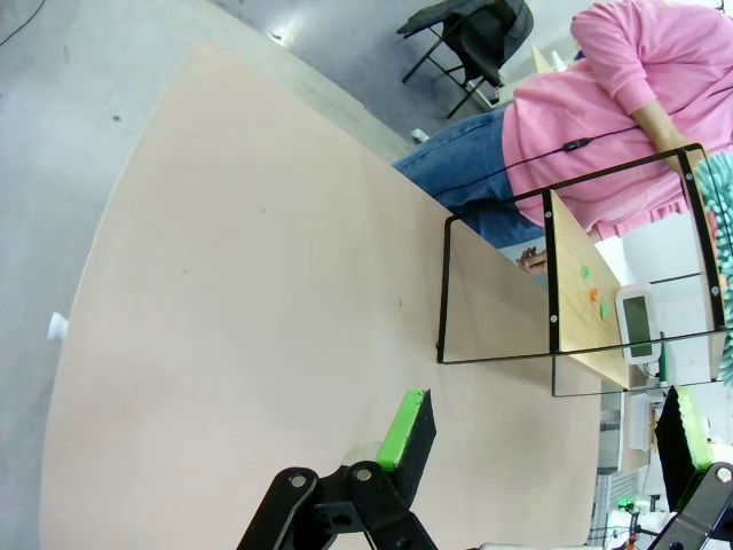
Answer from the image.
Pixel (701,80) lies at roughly 18.4 inches from the camera.
